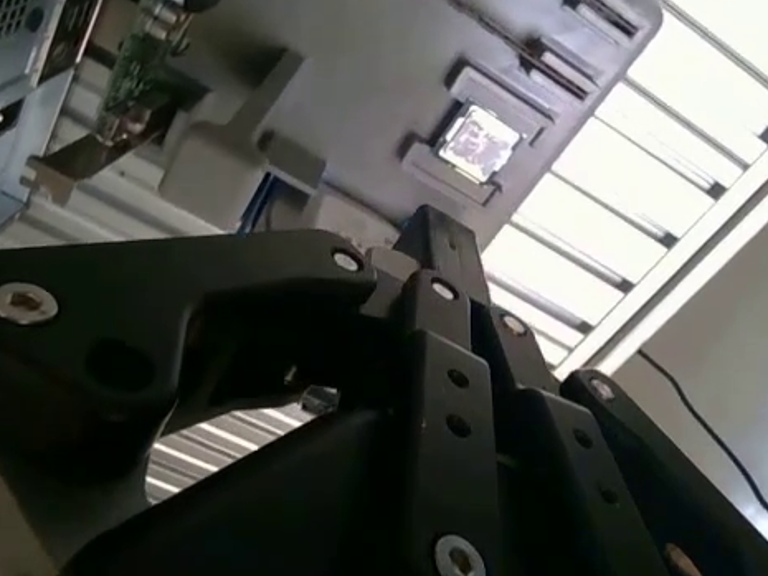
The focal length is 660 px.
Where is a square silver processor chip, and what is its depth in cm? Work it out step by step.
Pixel: (476, 142)
Endpoints: (451, 124), (504, 163)
Span in pixels = √((504 − 451)² + (163 − 124)²) = 66 px
Real span ≈ 3.5 cm
Distance = focal length × real span / span in pixels = 660 × 3.5 / 66 = 35.0 cm
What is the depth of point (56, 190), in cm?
24.2
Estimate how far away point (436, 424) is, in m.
0.079
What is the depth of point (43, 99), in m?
0.334
